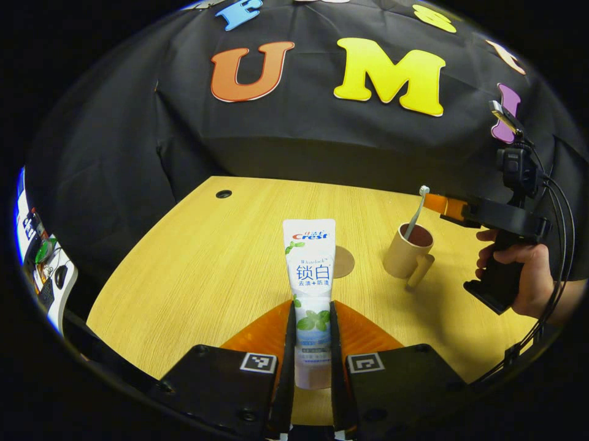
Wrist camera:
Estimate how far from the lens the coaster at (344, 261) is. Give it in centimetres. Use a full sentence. The distance between the lens and the coaster at (344, 261) is 37.6 centimetres.
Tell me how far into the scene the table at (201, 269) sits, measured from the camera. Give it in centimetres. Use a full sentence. Seen from the camera, the table at (201, 269) lies at a depth of 35.7 centimetres.
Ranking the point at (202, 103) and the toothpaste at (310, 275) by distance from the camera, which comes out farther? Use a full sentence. In this photo, of the point at (202, 103) and the toothpaste at (310, 275), the more distant one is the point at (202, 103).
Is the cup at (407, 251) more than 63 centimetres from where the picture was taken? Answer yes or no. no
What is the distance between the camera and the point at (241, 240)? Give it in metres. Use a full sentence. Relative to the camera, the point at (241, 240) sits at a depth of 0.433 metres.
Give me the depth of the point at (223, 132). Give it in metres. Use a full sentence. The camera sees the point at (223, 132) at a depth of 0.601 metres.
